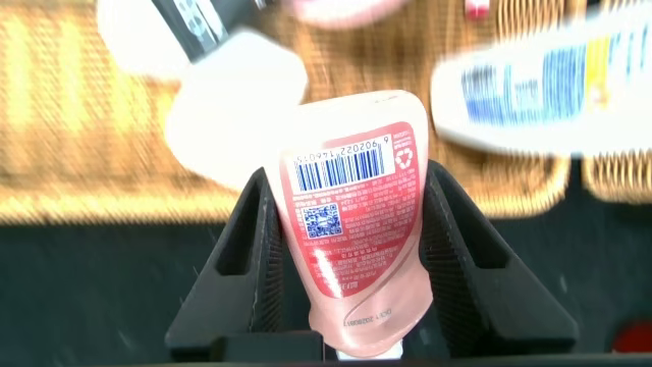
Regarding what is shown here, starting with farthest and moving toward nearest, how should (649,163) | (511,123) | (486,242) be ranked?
(649,163), (511,123), (486,242)

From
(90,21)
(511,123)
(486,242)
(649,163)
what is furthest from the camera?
(649,163)

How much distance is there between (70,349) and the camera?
0.219 m

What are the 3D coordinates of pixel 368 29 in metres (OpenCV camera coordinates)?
(0.033, -0.104, 0.224)

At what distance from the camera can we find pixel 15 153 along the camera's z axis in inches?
7.80

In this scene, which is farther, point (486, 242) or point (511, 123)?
point (511, 123)

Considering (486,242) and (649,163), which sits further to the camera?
(649,163)

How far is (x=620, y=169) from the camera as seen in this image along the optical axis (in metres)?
0.240

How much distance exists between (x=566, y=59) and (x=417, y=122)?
0.102 metres

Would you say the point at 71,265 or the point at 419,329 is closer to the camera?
the point at 71,265

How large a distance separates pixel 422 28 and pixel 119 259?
260mm

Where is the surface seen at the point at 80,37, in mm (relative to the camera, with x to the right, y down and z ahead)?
(-146, -89, 200)

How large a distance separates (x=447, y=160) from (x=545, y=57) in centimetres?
9.5

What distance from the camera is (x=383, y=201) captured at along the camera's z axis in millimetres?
101

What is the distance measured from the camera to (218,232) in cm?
22.8

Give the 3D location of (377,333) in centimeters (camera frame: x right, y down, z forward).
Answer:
(2.1, 5.5, 11.9)

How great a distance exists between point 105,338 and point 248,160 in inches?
6.31

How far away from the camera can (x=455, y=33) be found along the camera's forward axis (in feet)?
0.755

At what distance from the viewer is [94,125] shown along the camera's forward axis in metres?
0.205

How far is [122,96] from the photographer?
0.206 m

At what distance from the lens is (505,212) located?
18.4 cm

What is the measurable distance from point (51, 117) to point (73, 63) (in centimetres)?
3.6
